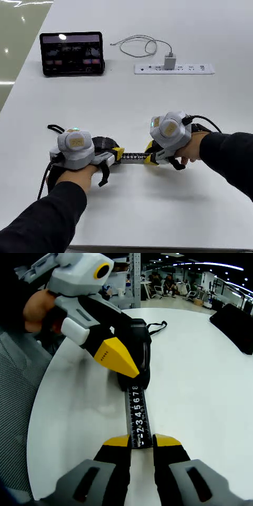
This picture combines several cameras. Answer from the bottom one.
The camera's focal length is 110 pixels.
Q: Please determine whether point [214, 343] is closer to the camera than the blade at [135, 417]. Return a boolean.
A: false
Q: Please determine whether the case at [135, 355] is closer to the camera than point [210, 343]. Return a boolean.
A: true
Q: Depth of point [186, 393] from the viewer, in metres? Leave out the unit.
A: 0.151
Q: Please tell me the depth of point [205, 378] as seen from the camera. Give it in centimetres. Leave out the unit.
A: 16.4
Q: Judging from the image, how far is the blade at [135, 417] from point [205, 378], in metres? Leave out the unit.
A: 0.144
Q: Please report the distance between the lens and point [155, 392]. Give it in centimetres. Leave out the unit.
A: 15.9
